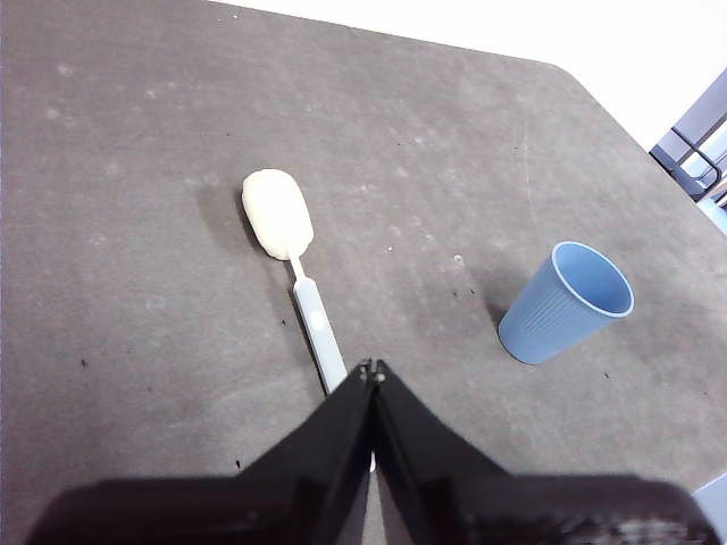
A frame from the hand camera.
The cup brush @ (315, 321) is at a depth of 417 mm.
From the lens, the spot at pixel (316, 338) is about 410 mm away.
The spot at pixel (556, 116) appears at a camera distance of 911 mm.
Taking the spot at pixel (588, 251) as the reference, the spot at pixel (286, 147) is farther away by 98 mm.
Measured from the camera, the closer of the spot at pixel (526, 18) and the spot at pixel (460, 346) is the spot at pixel (460, 346).
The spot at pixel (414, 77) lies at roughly 786 mm from the camera.
